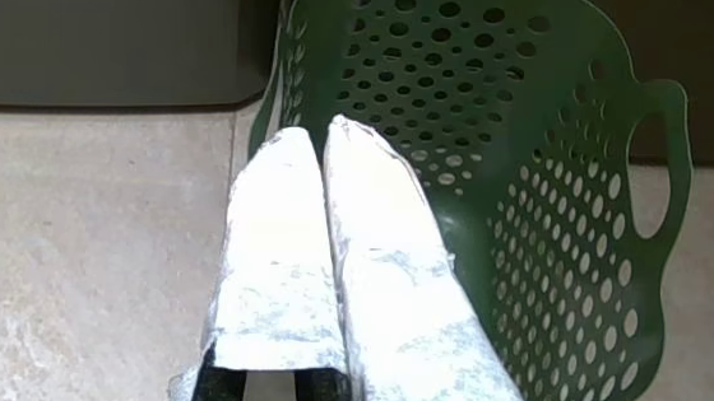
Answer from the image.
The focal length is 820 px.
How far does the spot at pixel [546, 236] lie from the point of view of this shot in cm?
79.5
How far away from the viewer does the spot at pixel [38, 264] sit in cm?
86.2
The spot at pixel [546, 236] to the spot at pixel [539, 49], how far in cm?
17.3
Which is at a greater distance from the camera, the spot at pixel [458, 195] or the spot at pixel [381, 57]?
spot at pixel [458, 195]
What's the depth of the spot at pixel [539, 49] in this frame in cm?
77.3
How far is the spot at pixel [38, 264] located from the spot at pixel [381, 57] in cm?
42.7
